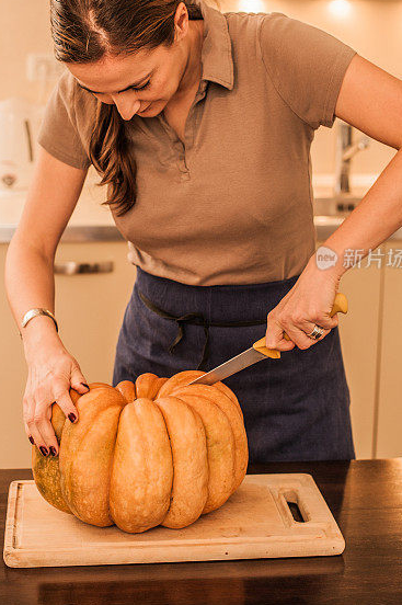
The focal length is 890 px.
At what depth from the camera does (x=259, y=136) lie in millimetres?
1245

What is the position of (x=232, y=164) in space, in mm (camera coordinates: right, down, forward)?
(45, -194, 1252)

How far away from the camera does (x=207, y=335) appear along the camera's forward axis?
54.4 inches

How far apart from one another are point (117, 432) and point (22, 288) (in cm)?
39

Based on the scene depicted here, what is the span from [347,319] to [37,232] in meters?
1.13

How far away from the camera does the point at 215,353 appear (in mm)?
1410

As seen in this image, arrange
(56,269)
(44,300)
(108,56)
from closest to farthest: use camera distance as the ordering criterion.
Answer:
(108,56)
(44,300)
(56,269)

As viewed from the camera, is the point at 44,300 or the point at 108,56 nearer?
the point at 108,56

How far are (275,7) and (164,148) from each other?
1492 mm

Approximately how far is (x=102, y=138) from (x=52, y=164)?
0.33ft

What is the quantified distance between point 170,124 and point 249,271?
25 cm

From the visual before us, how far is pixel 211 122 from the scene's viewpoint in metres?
1.25

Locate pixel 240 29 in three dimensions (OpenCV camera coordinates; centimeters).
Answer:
(6, -39, 125)

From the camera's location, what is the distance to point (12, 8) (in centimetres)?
256

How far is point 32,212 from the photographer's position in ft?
4.31

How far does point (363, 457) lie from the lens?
2337 mm

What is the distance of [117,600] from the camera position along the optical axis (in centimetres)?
84

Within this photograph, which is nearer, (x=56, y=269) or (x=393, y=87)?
(x=393, y=87)

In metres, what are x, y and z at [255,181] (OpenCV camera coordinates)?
(0.08, -0.17, 1.26)

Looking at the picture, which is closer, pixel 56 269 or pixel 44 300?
pixel 44 300

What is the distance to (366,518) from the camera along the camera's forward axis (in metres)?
1.00

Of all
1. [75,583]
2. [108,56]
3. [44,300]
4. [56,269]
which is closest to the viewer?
[75,583]

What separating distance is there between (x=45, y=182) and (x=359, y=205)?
48 centimetres
